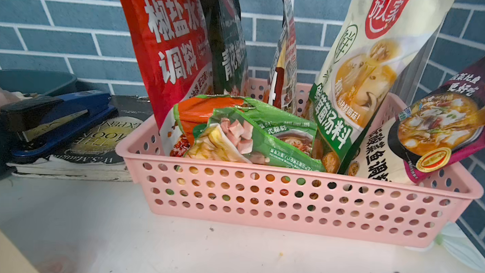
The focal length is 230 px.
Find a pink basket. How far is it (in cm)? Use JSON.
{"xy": [341, 206], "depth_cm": 22.9}
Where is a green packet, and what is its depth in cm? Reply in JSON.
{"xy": [232, 139], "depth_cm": 19.2}
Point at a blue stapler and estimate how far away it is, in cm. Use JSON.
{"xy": [45, 121], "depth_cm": 29.8}
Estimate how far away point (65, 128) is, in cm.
33.0
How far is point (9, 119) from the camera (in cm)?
26.5
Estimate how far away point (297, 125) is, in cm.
21.0
